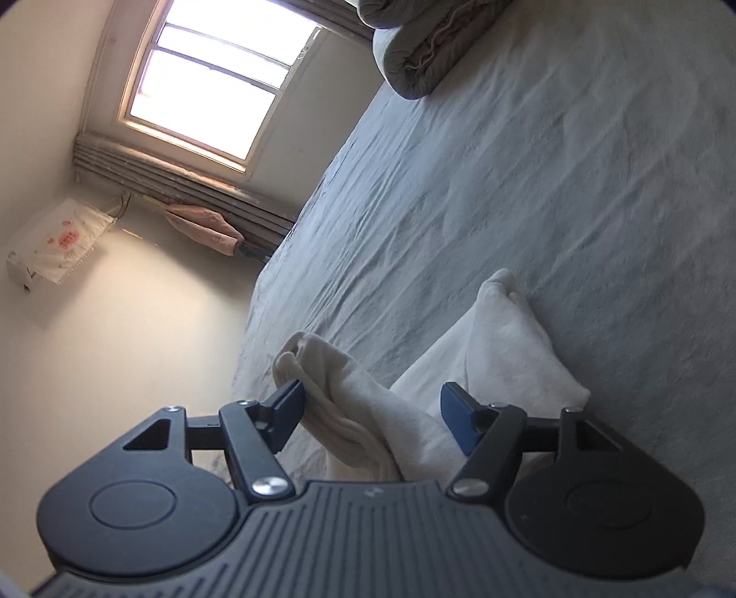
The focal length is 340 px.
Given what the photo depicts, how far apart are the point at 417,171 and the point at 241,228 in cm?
242.0

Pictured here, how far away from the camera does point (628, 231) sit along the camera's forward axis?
0.146 meters

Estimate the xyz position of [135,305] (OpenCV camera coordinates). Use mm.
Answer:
(-1593, 1, 1910)

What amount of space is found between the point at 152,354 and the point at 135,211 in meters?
1.417

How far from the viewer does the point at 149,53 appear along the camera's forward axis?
65.87 inches

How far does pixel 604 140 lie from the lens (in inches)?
6.92

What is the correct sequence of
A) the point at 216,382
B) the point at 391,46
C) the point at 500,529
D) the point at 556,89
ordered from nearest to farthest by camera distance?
the point at 500,529, the point at 556,89, the point at 391,46, the point at 216,382

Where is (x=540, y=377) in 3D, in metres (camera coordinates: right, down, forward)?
(0.069, 0.029, 0.125)

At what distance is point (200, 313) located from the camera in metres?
2.212

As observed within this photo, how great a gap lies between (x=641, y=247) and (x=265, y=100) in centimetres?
270.1

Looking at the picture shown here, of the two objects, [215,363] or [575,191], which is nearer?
[575,191]

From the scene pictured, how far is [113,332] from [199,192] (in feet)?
4.150

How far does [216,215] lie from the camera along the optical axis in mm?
2368

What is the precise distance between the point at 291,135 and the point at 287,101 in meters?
0.269

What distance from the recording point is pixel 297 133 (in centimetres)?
224.8

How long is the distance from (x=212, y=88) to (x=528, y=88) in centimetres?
266.6

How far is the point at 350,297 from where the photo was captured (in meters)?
0.502

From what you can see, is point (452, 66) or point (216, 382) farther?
point (216, 382)

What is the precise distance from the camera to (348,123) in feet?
7.210

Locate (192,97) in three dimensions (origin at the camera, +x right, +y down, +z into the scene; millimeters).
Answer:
(-1410, -1639, 2053)

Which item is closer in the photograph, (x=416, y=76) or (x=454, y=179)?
(x=454, y=179)

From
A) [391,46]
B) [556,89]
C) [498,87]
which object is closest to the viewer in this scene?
[556,89]

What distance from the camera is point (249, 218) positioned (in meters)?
2.524
